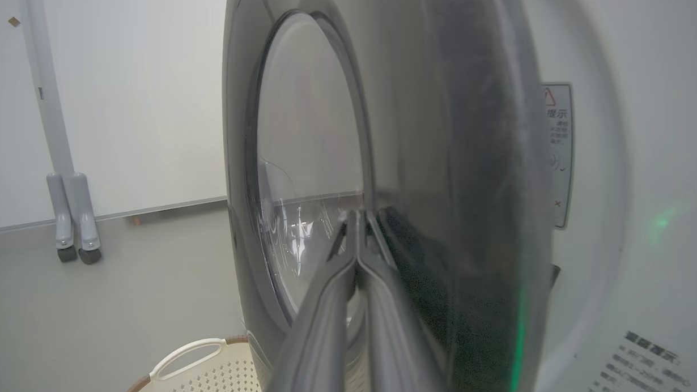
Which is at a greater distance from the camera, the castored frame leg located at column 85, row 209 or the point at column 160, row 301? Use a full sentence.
From the camera's viewpoint, the farther of the castored frame leg located at column 85, row 209 and the point at column 160, row 301 is the castored frame leg located at column 85, row 209.
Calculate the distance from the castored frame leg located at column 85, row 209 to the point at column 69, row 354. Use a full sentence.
The segment joining the castored frame leg located at column 85, row 209 and the point at column 69, row 354 has a length of 558 mm.
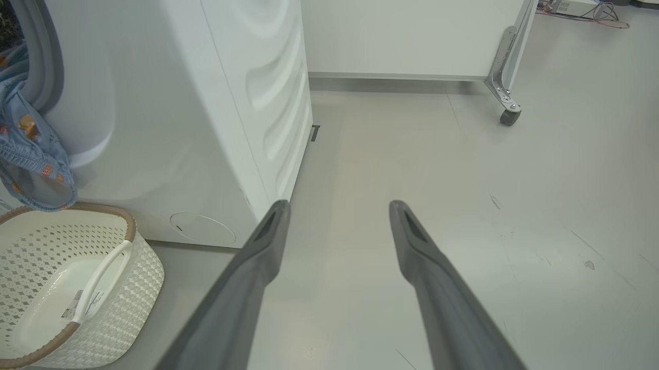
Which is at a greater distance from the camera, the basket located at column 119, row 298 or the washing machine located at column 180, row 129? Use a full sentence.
From the camera's viewpoint, the farther of the basket located at column 119, row 298 and the washing machine located at column 180, row 129 is the basket.
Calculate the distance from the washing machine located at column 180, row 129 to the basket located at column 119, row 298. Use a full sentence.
The segment joining the washing machine located at column 180, row 129 and the basket located at column 119, row 298 has a length of 247 mm.
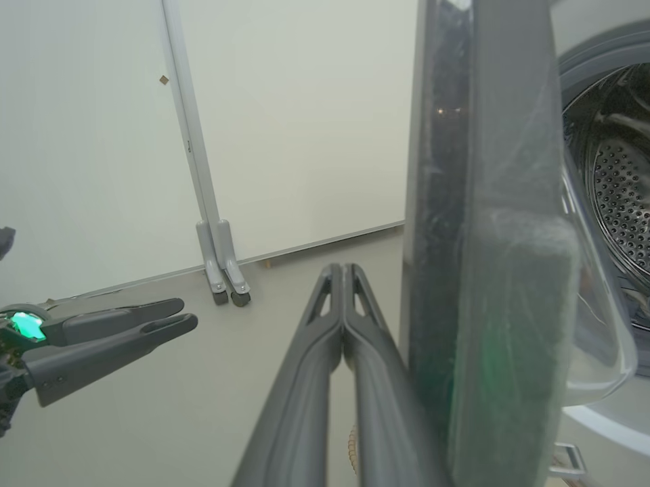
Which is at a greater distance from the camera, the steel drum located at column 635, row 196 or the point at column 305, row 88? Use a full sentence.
From the camera's viewpoint, the farther of the steel drum located at column 635, row 196 and the point at column 305, row 88 is the point at column 305, row 88.
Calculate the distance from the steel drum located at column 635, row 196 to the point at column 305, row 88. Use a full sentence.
The segment joining the steel drum located at column 635, row 196 and the point at column 305, row 88 has a length of 837 mm.
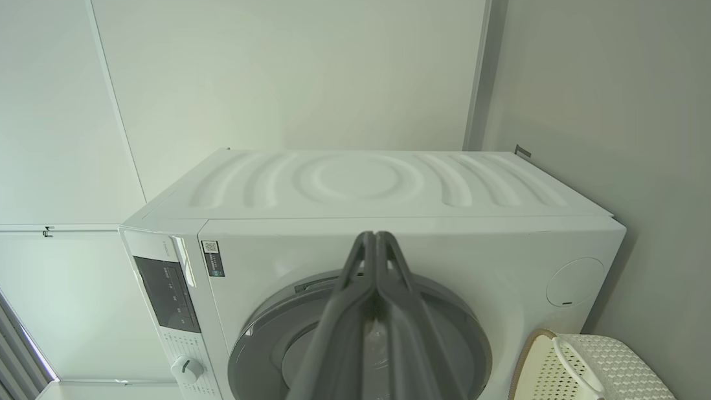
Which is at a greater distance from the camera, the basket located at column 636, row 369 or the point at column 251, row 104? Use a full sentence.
From the camera's viewpoint, the farther of the basket located at column 636, row 369 and the point at column 251, row 104 is the point at column 251, row 104.
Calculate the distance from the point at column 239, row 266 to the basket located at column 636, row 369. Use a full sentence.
The segment joining the point at column 239, row 266 and the basket located at column 636, row 369 has a length of 565 mm.
